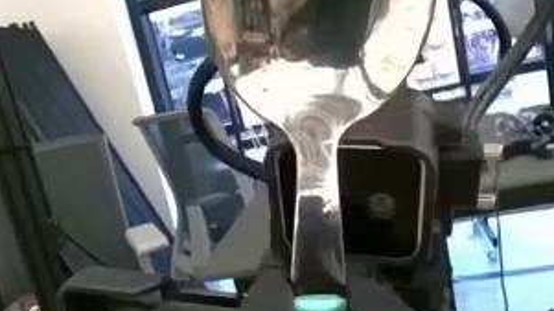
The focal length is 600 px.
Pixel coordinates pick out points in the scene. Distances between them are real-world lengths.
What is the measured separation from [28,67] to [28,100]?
0.811ft

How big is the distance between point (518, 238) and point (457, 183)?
3224 millimetres

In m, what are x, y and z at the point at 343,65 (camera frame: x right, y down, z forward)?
(0.013, -0.017, 0.116)

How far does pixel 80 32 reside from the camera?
3.46 m

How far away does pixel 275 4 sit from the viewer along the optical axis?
11.4 cm

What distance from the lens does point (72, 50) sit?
3.47 meters

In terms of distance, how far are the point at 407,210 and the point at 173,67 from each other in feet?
11.96

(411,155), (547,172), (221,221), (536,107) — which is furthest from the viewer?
(221,221)

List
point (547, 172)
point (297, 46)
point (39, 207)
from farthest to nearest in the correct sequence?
1. point (547, 172)
2. point (39, 207)
3. point (297, 46)

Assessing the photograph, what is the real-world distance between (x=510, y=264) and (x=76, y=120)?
2396mm

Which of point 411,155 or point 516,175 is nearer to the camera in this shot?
point 411,155

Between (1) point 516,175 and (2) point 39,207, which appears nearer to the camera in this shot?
(2) point 39,207

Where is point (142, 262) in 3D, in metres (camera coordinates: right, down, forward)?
(-0.404, 0.322, 1.773)

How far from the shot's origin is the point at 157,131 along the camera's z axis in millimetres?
2285

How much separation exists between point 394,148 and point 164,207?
11.061ft

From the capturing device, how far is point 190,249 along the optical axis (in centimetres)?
229.8

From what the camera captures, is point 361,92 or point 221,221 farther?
point 221,221

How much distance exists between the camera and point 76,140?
1984 mm

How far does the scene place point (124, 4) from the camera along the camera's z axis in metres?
3.58

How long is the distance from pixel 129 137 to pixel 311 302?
139.65 inches

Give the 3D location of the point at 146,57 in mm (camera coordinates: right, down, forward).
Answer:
(-803, -594, 3706)

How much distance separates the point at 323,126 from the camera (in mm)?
115

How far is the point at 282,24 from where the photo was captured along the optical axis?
4.50 inches
